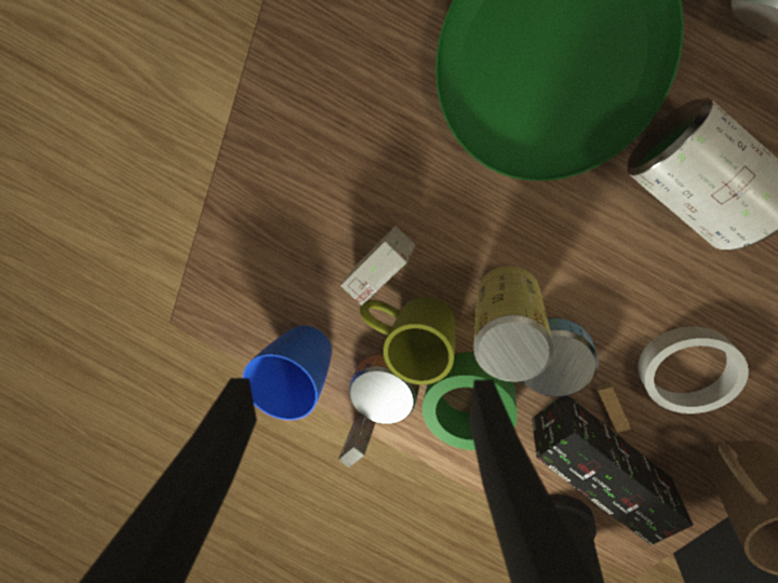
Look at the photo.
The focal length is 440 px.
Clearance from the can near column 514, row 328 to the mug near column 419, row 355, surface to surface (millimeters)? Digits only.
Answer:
30
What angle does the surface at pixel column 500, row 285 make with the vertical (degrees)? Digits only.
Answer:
0
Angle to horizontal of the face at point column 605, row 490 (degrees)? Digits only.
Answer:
0
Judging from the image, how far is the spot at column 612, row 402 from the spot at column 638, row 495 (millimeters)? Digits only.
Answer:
99
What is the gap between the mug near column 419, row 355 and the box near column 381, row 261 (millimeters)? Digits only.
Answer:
4
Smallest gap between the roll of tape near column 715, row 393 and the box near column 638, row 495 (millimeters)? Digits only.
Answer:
67
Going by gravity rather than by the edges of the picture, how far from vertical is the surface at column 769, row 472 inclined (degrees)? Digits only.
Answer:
5
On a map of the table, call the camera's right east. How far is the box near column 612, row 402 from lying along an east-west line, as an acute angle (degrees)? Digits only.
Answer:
60
